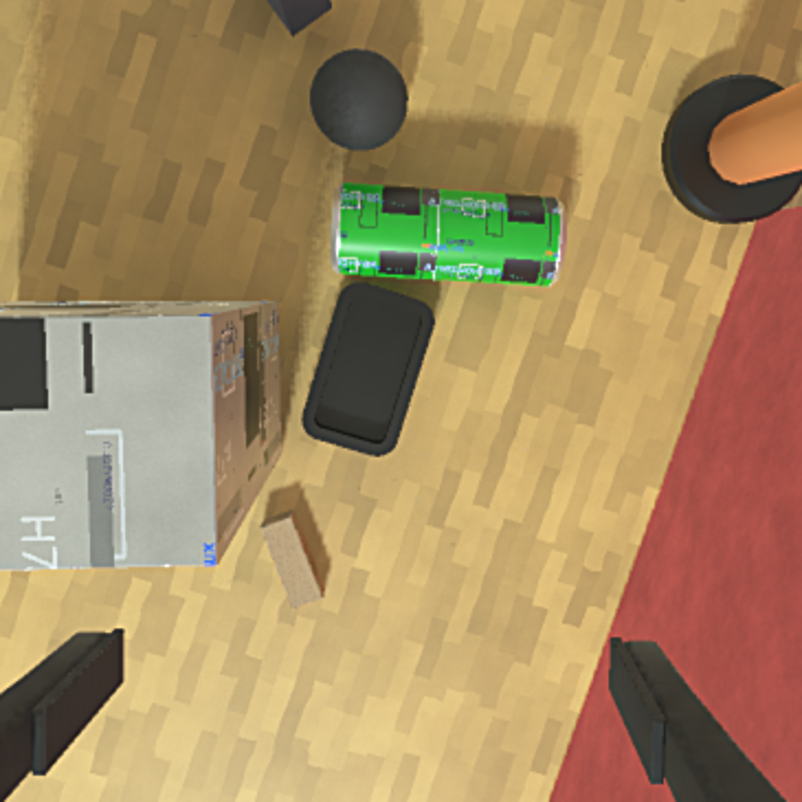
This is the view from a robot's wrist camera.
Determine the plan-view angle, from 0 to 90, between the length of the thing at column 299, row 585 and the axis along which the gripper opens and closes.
~69 degrees

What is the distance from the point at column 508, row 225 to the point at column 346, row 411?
~153mm

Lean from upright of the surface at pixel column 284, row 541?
~89 degrees

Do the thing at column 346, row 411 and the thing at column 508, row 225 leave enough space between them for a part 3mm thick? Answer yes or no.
yes

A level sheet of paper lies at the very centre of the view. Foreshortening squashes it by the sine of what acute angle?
~82 degrees

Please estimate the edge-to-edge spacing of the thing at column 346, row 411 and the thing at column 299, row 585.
~49mm

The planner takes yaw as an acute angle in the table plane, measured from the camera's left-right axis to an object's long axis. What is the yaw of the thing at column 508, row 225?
~3 degrees

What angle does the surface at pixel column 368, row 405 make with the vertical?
~90 degrees

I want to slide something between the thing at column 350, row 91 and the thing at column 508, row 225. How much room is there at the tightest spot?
~19mm

